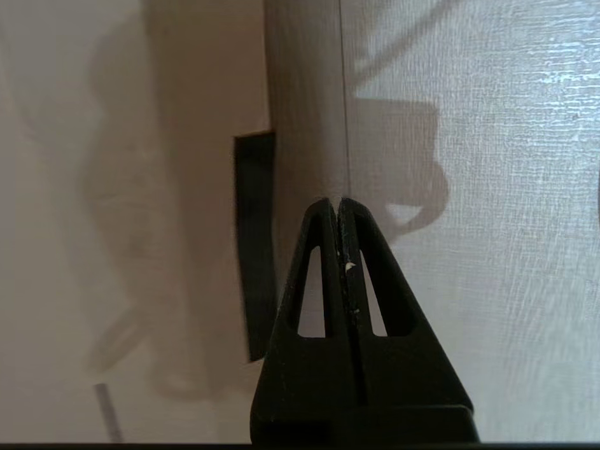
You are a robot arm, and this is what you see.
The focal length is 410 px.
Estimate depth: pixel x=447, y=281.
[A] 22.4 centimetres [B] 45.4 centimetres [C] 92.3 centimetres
A
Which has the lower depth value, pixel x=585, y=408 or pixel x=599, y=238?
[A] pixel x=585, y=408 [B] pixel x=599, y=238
B
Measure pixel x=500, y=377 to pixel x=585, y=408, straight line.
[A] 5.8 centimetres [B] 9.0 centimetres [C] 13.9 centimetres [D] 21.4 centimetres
A
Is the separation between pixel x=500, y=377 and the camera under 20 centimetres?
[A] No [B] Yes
A
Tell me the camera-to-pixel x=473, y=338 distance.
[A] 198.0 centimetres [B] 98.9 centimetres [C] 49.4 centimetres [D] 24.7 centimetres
D
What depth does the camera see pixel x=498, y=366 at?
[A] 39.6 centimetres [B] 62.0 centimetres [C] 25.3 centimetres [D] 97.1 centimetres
C
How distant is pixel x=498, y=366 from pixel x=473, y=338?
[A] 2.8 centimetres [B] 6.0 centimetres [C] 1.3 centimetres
A
